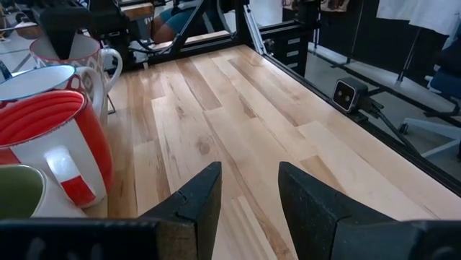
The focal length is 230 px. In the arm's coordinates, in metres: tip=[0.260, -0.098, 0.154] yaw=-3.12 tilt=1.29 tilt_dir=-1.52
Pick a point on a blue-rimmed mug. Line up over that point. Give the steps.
Blue-rimmed mug: pixel (47, 79)
Going straight down, the gripper lands: below the picture
Error right in the picture ≈ -0.227 m
Error up in the picture ≈ 0.177 m
Picture right, in the arm's axes = (cos(yaw), sin(yaw)) = (cos(-3.12), sin(-3.12)) = (-1.000, -0.022)
Picture up, in the arm's axes = (-sin(yaw), cos(yaw)) = (0.022, -1.000)
Move = error right * picture right + error up * picture up = -0.227 * (-1.000, -0.022) + 0.177 * (0.022, -1.000) = (0.231, -0.172) m
Goal = tip + move = (0.260, -0.098) + (0.231, -0.172) = (0.491, -0.270) m
Length of the move = sqrt(0.231^2 + (-0.172)^2) = 0.288 m
Lined up before the move (within 0.02 m)? 0.288 >= 0.02, so no
